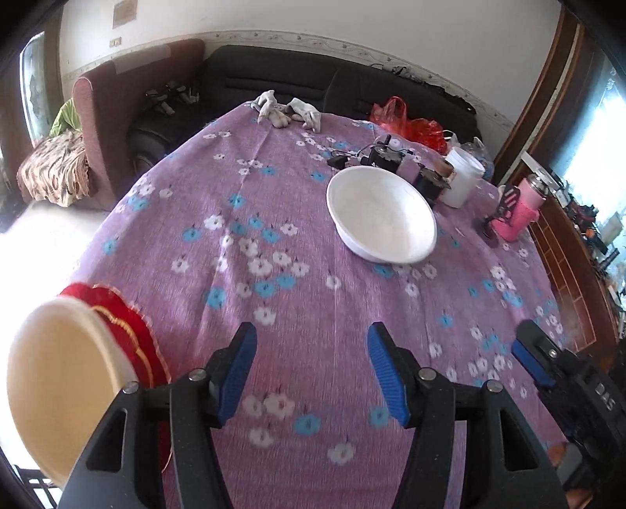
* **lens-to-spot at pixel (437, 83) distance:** 111.5 cm
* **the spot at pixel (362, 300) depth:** 26.3 cm
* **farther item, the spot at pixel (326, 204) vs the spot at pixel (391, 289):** the spot at pixel (326, 204)
